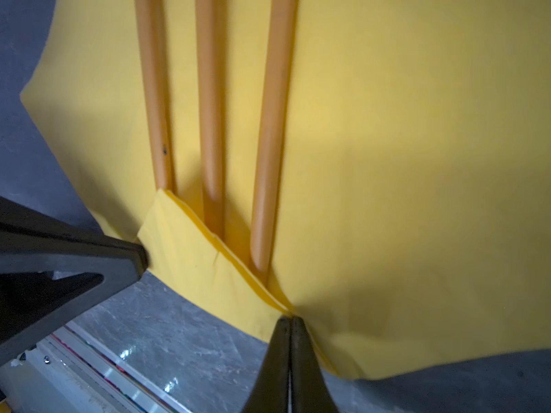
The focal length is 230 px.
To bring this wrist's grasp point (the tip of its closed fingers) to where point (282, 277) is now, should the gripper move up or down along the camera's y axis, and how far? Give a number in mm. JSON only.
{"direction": "up", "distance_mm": 21}

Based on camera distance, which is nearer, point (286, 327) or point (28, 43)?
point (286, 327)

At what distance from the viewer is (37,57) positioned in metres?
0.138

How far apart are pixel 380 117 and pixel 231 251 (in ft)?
0.244

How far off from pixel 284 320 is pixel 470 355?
0.196ft

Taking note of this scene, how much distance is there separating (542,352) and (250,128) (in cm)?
10.5

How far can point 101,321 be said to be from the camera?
0.639 ft

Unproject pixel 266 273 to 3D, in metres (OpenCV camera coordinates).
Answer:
(-0.003, 0.025, 0.095)

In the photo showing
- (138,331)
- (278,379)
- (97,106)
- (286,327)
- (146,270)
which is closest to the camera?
(278,379)

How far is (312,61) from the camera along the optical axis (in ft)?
0.210

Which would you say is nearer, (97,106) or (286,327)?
(286,327)

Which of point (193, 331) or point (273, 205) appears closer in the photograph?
point (273, 205)

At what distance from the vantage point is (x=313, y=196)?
2.99 inches

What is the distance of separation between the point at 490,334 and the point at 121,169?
0.163 m

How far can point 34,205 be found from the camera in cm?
19.7

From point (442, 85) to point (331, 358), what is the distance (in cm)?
9.4

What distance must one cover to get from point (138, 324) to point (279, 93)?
6.82 inches

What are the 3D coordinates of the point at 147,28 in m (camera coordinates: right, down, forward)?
(-0.048, -0.062, 0.088)

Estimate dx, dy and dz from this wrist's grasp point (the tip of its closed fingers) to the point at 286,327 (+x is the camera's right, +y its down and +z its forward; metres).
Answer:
(-0.001, -0.006, -0.009)

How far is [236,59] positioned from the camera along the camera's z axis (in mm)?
77

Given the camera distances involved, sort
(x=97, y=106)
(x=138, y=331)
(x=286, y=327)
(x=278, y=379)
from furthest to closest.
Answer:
(x=138, y=331) > (x=97, y=106) > (x=286, y=327) > (x=278, y=379)

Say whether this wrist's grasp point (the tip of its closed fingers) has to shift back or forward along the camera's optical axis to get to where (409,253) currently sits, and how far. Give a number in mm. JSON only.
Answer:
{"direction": "back", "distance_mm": 30}

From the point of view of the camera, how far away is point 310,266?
8.4 centimetres

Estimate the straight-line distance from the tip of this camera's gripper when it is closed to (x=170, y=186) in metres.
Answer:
0.078

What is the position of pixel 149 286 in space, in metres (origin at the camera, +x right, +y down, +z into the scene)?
(-0.075, 0.045, 0.147)

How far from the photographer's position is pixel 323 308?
0.086 m

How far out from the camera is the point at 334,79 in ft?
0.204
